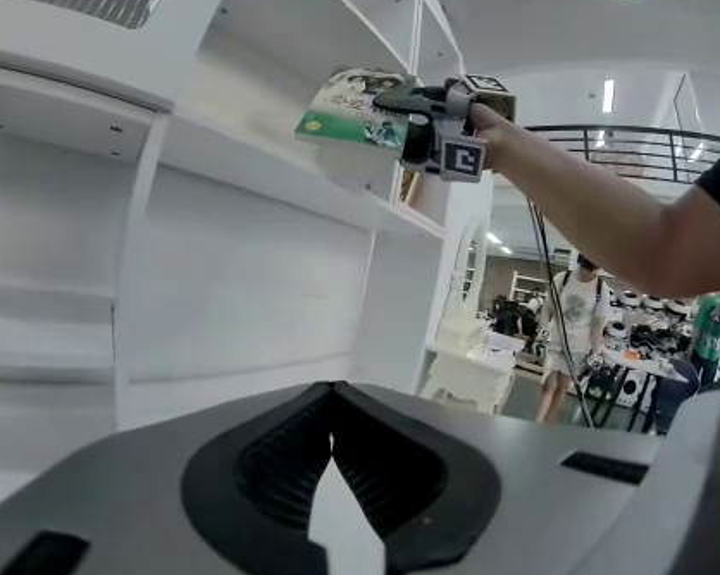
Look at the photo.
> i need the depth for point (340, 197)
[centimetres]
Looks like 45.1 cm.
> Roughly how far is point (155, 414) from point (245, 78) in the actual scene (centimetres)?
Around 73.5 cm.
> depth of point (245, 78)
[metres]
Estimated at 0.414 m.
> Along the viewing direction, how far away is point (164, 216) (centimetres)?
38.5 cm from the camera.
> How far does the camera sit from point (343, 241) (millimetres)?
Roughly 765 mm.
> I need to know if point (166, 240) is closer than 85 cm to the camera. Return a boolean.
True
